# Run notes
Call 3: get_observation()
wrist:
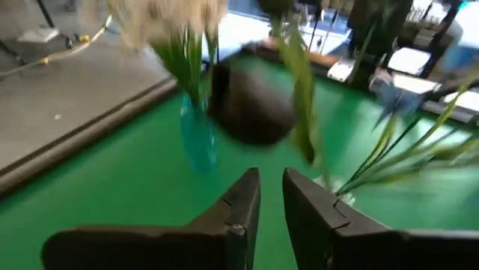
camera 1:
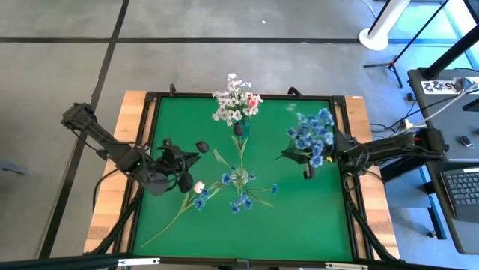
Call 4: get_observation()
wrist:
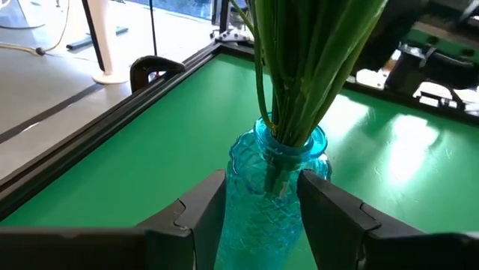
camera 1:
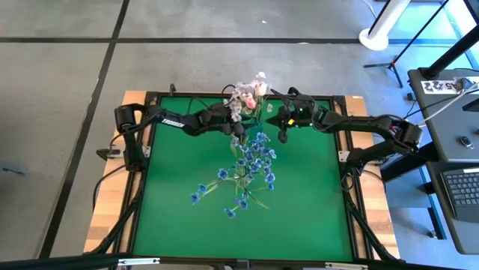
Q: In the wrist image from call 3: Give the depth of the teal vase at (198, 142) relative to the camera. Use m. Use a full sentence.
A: From the lens, the teal vase at (198, 142) is about 0.390 m away.
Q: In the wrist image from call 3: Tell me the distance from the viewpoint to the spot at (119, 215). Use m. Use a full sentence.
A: The camera sees the spot at (119, 215) at a depth of 0.366 m.
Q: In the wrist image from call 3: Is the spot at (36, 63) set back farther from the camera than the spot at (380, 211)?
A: yep
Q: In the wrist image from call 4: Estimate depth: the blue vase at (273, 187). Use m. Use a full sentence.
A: The camera is separated from the blue vase at (273, 187) by 0.105 m.
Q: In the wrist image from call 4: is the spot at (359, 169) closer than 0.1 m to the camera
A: nope
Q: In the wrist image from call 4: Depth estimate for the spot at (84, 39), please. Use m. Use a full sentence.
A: The distance between the lens and the spot at (84, 39) is 2.402 m.
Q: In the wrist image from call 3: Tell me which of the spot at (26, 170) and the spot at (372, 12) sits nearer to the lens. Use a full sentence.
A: Between the spot at (26, 170) and the spot at (372, 12), the one that comes first in depth is the spot at (372, 12).
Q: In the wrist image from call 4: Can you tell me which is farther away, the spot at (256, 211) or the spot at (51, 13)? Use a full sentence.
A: Of the spot at (256, 211) and the spot at (51, 13), the camera is farther from the spot at (51, 13).
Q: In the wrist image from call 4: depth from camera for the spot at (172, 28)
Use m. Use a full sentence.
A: The estimated depth of the spot at (172, 28) from the camera is 2.901 m.
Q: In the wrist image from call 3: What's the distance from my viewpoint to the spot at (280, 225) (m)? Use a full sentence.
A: The spot at (280, 225) has a depth from the camera of 0.368 m.
